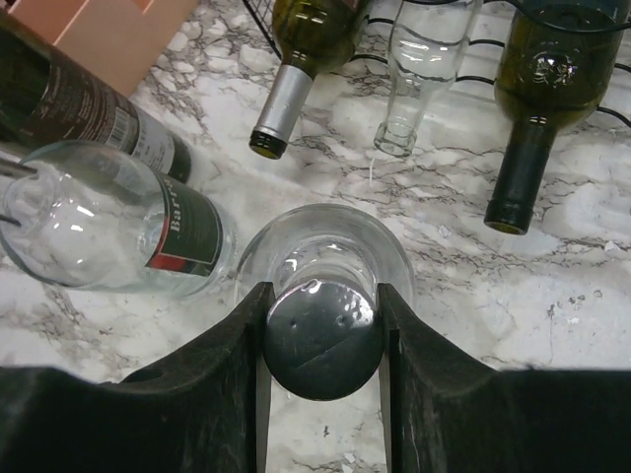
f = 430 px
Query: How far does pixel (505, 107) lie from the point of view of this shot? Round it.
Result: 0.30 m
Query: Let me know the depth of pixel (252, 98). Round it.
Result: 0.41 m
Query: Which has the larger distance to the camera, pixel (272, 327) or pixel (268, 81)?
Result: pixel (268, 81)
Query: What's the distance from my viewpoint to pixel (122, 313)? Round it.
Result: 0.40 m
